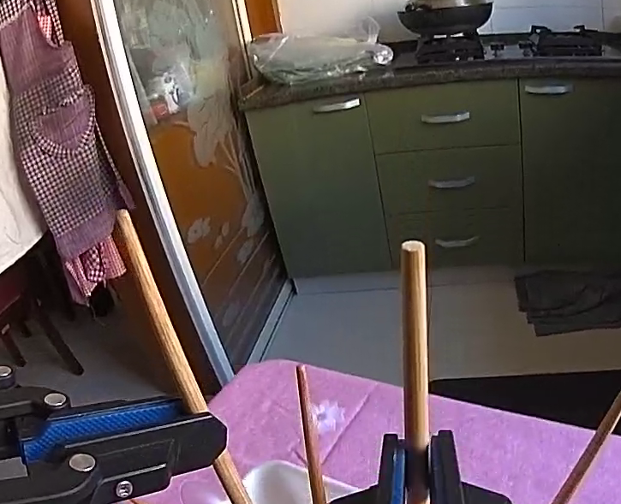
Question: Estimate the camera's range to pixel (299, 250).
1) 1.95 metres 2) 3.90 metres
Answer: 1) 1.95 metres

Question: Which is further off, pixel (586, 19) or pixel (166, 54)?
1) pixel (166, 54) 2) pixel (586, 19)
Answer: 2) pixel (586, 19)

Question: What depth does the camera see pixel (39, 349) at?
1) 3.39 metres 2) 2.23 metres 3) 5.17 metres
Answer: 2) 2.23 metres

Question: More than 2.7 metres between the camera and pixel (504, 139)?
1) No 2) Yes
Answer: 1) No

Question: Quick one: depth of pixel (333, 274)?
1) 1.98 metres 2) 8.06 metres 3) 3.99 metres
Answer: 1) 1.98 metres

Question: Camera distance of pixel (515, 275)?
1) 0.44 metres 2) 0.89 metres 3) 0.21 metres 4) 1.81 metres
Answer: 4) 1.81 metres

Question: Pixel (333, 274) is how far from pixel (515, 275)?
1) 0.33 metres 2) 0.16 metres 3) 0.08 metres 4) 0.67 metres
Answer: 4) 0.67 metres

